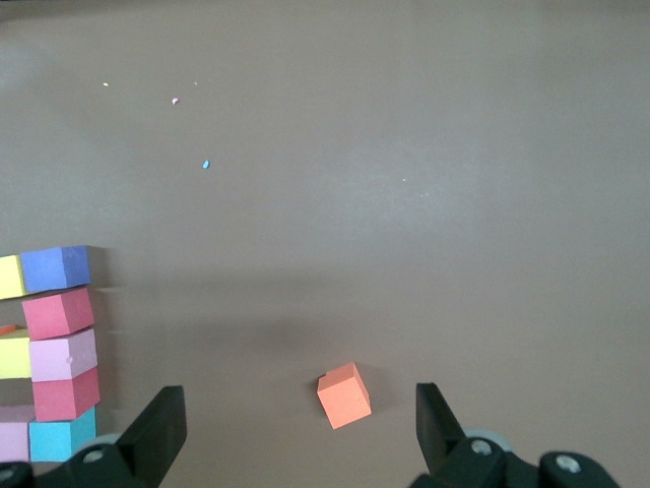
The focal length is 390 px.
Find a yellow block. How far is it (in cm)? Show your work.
Location: (14, 343)
Edge pixels: (13, 331), (15, 378)
Size in the image = √((15 - 13)² + (378 - 331)²) = 47 px
True size ≈ 6.9 cm
Distance from the camera = focal length × true size / size in the image = 390 × 6.9 / 47 = 57.3 cm
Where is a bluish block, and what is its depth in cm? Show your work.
Location: (57, 268)
Edge pixels: (52, 249), (58, 289)
Size in the image = √((58 - 52)² + (289 - 249)²) = 40 px
True size ≈ 5.9 cm
Distance from the camera = focal length × true size / size in the image = 390 × 5.9 / 40 = 57.5 cm
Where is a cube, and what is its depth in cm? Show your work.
Location: (343, 397)
Edge pixels: (333, 371), (354, 420)
Size in the image = √((354 - 333)² + (420 - 371)²) = 53 px
True size ≈ 7.6 cm
Distance from the camera = focal length × true size / size in the image = 390 × 7.6 / 53 = 55.9 cm
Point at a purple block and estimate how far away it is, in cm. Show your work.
Location: (62, 358)
Edge pixels: (59, 338), (67, 379)
Size in the image = √((67 - 59)² + (379 - 338)²) = 42 px
True size ≈ 6.1 cm
Distance from the camera = focal length × true size / size in the image = 390 × 6.1 / 42 = 56.6 cm
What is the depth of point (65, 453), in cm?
57.3
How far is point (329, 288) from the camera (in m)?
0.611
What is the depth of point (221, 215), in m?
0.611
